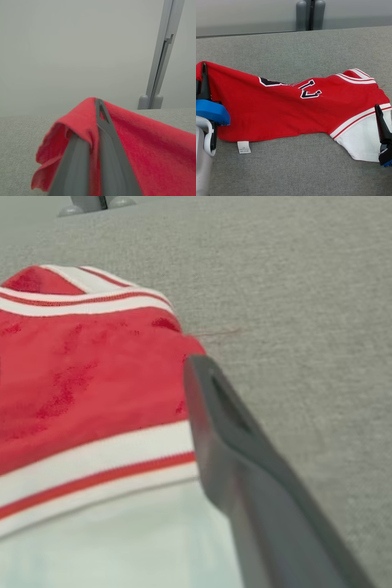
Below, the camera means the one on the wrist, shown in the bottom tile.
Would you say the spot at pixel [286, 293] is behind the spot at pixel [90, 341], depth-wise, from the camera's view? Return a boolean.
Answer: true
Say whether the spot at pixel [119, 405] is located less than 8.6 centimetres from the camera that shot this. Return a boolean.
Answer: false
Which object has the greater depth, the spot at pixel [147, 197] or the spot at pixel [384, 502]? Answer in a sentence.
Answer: Given the spot at pixel [147, 197] and the spot at pixel [384, 502], the farther one from the lens is the spot at pixel [147, 197].
